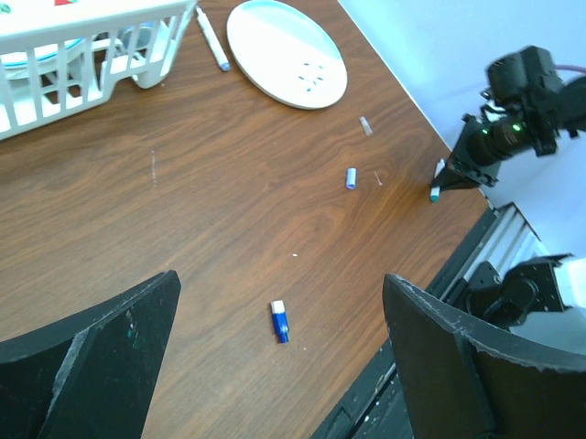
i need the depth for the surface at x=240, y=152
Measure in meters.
I'd estimate 0.46 meters.

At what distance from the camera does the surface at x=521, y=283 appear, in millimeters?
Somewhere near 454 millimeters.

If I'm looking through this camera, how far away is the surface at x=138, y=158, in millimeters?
The depth is 394 millimeters.

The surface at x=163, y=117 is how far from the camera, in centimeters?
Approximately 43 centimeters.

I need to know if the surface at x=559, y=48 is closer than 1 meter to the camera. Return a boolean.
true

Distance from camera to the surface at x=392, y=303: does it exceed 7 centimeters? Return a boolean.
true

